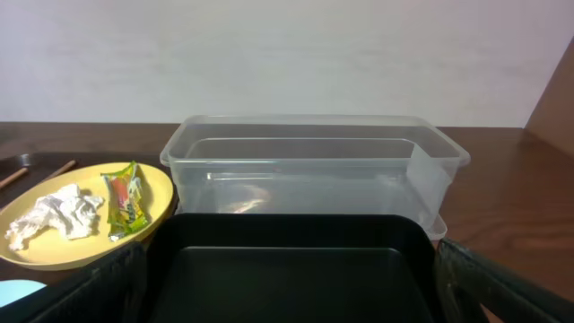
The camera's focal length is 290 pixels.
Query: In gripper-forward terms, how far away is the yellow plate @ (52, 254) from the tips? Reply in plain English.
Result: That'd be 15.9cm.
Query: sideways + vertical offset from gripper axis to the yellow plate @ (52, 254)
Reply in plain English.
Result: Move 24.3cm left and 14.3cm down.
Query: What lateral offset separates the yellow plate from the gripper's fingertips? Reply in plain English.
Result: Something like 24.3cm left.
